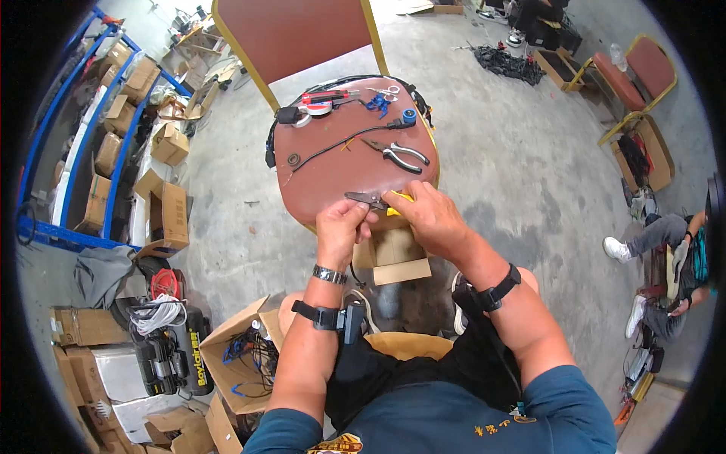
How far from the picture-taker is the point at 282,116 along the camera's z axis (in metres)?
0.53

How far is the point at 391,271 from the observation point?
824 mm

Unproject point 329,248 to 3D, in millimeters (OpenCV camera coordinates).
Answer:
(-60, 27, 352)

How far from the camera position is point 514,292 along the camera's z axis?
28.3 centimetres

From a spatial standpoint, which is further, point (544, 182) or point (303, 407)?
point (544, 182)

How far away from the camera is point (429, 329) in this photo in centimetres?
82.8

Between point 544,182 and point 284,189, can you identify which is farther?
point 544,182

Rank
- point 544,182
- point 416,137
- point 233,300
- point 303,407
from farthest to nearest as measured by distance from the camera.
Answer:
point 233,300
point 544,182
point 416,137
point 303,407

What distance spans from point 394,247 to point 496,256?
60.7cm

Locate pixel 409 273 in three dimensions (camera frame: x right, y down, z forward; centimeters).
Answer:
(14.2, 14.6, 79.0)

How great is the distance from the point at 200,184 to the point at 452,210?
1.46m

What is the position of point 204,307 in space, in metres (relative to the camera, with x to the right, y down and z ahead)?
(-0.922, 0.426, 1.008)

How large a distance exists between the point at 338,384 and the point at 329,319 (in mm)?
187

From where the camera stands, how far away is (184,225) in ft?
3.56

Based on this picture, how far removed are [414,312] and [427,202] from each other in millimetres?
634

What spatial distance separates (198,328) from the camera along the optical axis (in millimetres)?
839

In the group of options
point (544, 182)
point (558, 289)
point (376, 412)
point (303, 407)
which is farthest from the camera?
point (544, 182)

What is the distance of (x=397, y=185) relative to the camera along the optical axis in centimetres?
48.0

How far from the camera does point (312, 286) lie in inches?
13.76

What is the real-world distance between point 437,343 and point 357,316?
1.123 feet

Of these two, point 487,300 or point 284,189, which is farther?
point 284,189

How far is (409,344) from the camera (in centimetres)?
57.9

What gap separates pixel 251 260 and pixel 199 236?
1.465 feet
